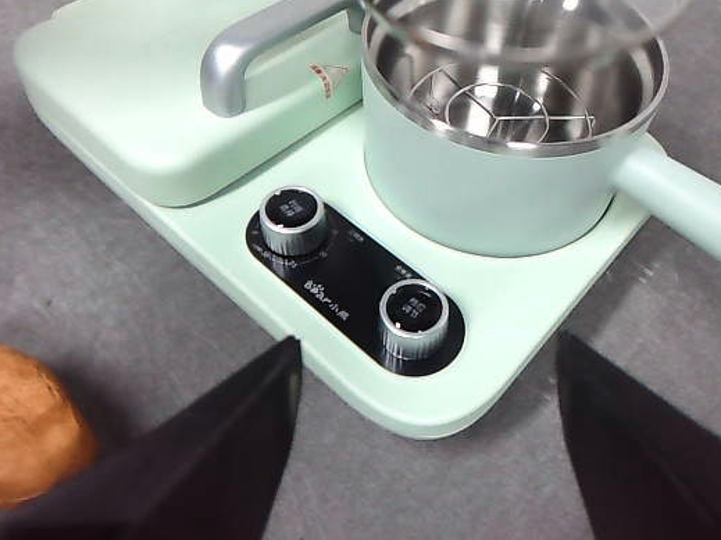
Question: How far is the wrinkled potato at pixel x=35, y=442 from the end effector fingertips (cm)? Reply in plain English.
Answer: From the end effector fingertips to the wrinkled potato at pixel x=35, y=442 it is 23.7 centimeters.

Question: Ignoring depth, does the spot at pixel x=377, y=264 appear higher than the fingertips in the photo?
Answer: Yes.

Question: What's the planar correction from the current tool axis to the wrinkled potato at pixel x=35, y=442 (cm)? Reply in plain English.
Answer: The in-plane displacement from the gripper axis to the wrinkled potato at pixel x=35, y=442 amounts to 17.0 centimeters left and 12.2 centimeters down.

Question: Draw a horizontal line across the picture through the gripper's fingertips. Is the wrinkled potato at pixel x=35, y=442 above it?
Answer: No.

